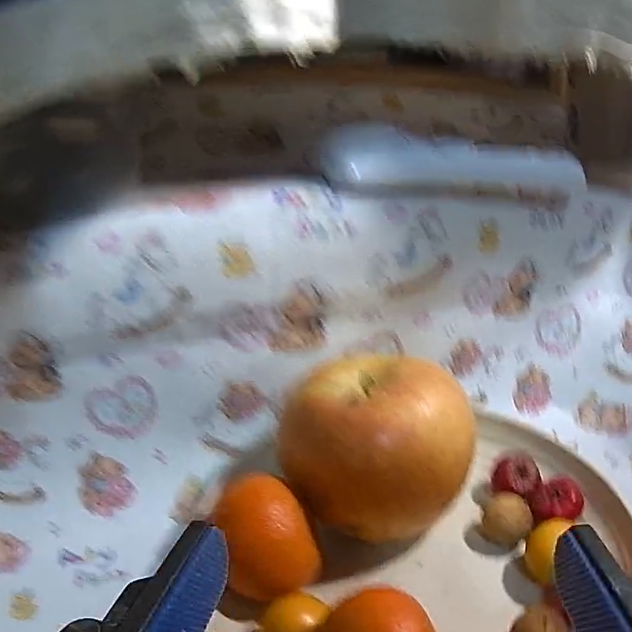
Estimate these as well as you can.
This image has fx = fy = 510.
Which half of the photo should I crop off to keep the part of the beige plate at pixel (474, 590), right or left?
left
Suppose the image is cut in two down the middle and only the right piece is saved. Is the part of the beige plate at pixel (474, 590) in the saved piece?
yes
